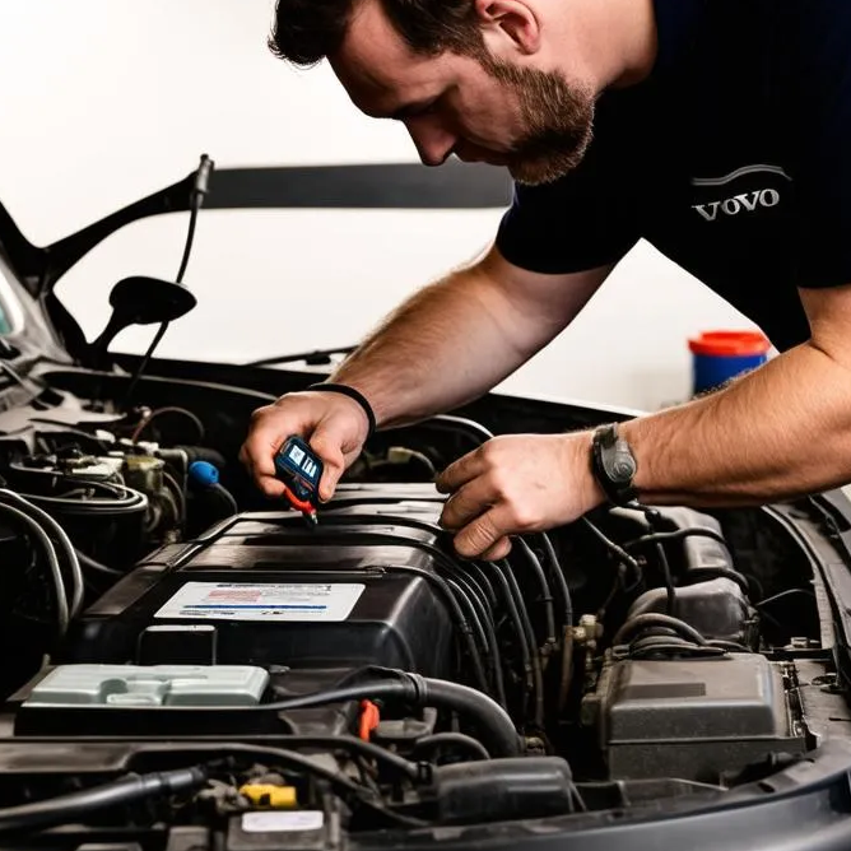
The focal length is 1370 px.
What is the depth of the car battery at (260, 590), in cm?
135.9
